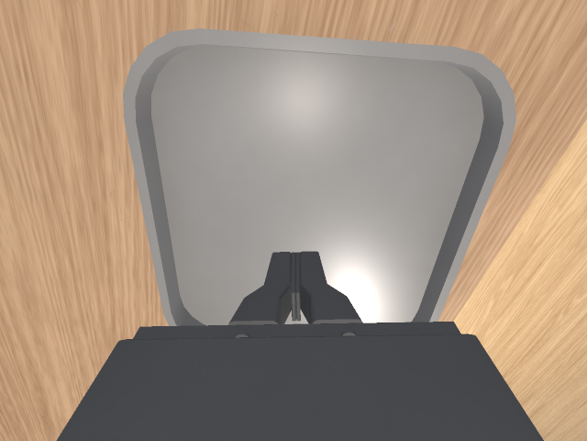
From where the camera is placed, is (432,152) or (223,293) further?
(223,293)

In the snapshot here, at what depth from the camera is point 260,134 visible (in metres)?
0.19

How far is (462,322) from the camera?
133.1cm

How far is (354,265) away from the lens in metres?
0.24

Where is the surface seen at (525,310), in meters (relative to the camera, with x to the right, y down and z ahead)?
(1.008, 0.393, 1.288)

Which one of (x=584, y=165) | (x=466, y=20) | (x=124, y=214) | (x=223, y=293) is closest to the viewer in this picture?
(x=466, y=20)

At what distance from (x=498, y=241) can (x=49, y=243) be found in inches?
14.09

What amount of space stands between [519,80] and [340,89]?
107mm

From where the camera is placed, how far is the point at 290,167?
0.20m

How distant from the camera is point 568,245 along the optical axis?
3.695 feet

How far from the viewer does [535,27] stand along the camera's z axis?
0.539 ft

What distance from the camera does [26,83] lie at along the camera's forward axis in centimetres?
18.4

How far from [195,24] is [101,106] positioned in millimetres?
81

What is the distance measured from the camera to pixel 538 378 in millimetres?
1501

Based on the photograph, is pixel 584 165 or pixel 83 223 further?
pixel 584 165

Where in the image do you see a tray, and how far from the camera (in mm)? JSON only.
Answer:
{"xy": [312, 165], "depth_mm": 202}

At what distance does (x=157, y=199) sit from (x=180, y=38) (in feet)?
0.33

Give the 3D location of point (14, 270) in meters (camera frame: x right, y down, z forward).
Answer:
(-0.241, 0.043, 0.255)
